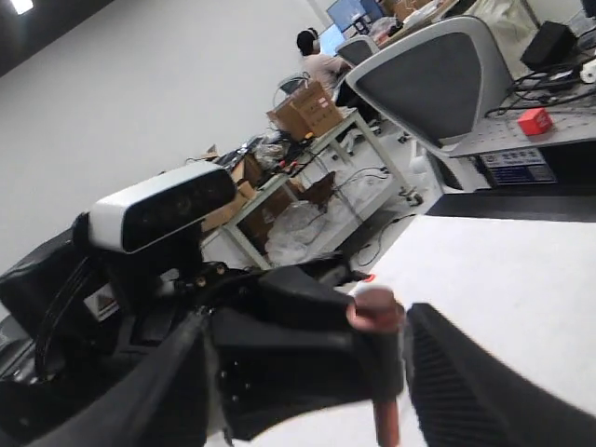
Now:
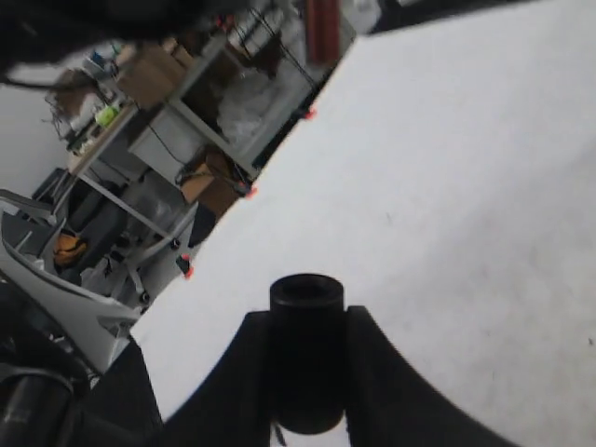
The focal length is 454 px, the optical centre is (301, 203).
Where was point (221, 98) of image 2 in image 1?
[271, 225]
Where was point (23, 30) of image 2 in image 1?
moved
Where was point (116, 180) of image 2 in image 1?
hidden
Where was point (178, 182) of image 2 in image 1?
hidden
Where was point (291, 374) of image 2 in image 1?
moved
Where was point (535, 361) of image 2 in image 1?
out of view
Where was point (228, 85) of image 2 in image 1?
[280, 213]
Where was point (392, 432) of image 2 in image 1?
on the gripper
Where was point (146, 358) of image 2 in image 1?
out of view
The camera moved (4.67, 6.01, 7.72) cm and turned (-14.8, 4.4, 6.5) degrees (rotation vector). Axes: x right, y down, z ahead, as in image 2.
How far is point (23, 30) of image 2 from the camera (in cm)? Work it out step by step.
Same point in image 1: it moved, so can't triangulate
Estimated depth ≈ 15.8 cm
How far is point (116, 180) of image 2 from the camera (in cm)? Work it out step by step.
Same point in image 1: hidden, so can't triangulate
Estimated depth ≈ 433.4 cm
